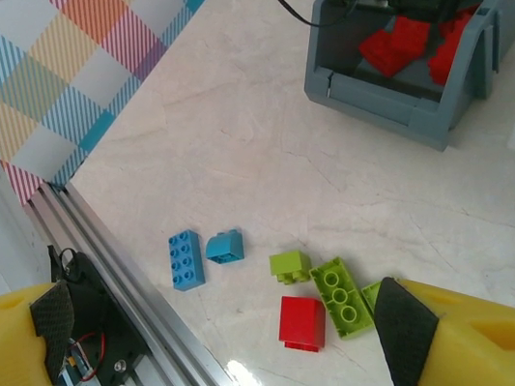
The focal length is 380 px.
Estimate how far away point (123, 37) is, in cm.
69.6
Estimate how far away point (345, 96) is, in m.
0.385
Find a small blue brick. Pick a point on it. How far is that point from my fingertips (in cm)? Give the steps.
Where the fingertips would meet: pixel (222, 301), depth ≈ 9.3 cm
Small blue brick: pixel (226, 247), depth ≈ 40.6 cm
Ahead = object depth − fingertip depth = 40.6 − 9.3 = 31.3 cm
Right of the fingertips ≈ 0.9 cm
Down from the fingertips ≈ 6.0 cm
Total distance = √(ahead² + right² + down²) = √(31.3² + 0.9² + 6.0²) = 31.9 cm
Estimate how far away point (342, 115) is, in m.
0.435
